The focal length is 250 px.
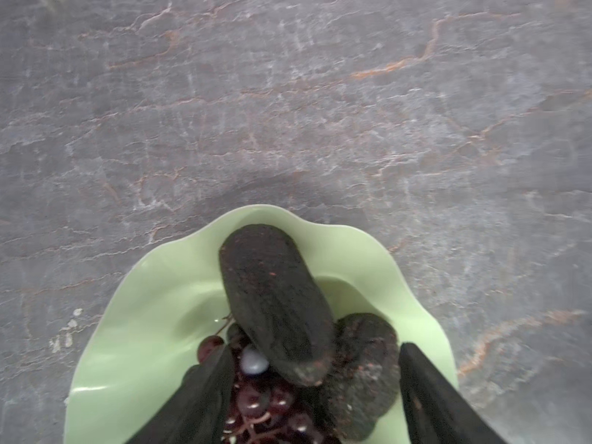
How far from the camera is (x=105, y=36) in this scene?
25.9cm

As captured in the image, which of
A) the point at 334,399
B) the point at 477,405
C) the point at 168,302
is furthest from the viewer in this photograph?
the point at 477,405

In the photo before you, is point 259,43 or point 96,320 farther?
point 259,43

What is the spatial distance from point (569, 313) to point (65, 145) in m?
0.476

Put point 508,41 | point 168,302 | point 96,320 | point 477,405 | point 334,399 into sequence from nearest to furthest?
point 334,399, point 168,302, point 477,405, point 96,320, point 508,41

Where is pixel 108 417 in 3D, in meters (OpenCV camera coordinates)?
(-0.113, 0.111, 0.159)

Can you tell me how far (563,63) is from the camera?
0.780 feet

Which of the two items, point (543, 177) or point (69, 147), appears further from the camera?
point (69, 147)

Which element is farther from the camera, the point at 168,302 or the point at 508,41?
the point at 508,41

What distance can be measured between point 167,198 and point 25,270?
13.1cm

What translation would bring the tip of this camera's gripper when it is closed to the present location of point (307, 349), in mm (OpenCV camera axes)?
(2, 14, 38)

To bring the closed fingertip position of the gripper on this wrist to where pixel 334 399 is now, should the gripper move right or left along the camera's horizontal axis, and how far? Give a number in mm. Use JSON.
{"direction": "right", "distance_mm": 19}

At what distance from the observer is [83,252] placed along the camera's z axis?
0.751ft

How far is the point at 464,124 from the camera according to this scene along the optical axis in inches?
9.15

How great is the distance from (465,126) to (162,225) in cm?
29.7

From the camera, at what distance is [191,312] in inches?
7.56

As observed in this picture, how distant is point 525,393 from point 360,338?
174mm

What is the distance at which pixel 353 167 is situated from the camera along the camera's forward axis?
230 millimetres

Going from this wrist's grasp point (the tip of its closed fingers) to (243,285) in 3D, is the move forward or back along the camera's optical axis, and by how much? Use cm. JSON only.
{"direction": "forward", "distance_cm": 4.4}

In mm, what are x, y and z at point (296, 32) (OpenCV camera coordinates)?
(2, -180, 252)

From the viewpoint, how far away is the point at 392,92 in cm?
24.0

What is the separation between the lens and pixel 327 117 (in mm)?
238

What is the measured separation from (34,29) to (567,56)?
0.542 metres

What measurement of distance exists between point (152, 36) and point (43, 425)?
1.092 feet

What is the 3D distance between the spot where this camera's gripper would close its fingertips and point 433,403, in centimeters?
4.4

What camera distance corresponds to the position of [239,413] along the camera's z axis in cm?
15.4

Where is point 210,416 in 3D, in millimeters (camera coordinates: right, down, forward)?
(-27, 58, 82)
